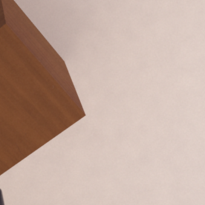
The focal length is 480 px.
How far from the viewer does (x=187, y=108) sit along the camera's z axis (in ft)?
1.018

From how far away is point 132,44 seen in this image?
0.277 metres

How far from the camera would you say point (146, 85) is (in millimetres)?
294

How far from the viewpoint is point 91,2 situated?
0.259 meters

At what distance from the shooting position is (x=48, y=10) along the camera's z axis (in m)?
0.255

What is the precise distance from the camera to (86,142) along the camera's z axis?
30.5cm

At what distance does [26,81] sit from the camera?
0.208 meters
